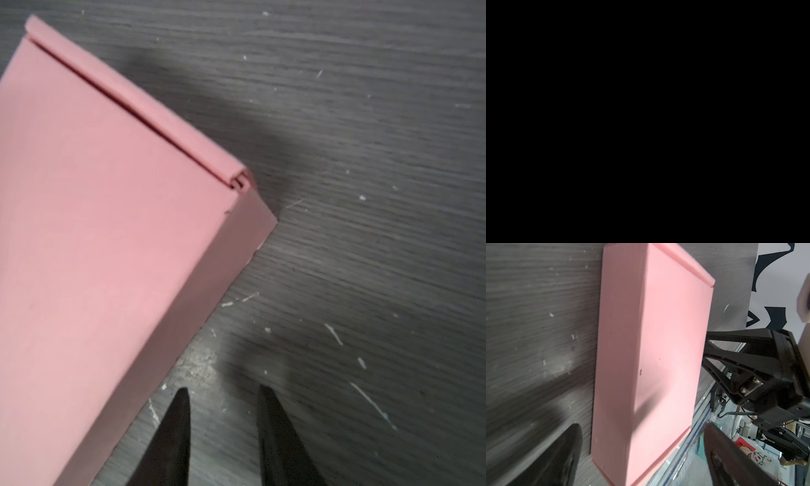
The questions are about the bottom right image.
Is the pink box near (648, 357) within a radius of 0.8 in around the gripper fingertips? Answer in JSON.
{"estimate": false}
